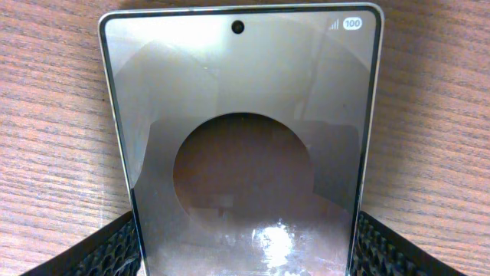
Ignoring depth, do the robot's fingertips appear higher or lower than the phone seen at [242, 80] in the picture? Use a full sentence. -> The robot's fingertips are lower in the picture.
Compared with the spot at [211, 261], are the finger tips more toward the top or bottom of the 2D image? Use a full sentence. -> The finger tips are closer to the top edge than the spot at [211, 261].
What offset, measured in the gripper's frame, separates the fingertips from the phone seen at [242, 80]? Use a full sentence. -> The hand-frame displacement from the fingertips to the phone seen at [242, 80] is 0 millimeters left, 54 millimeters up and 7 millimeters forward.
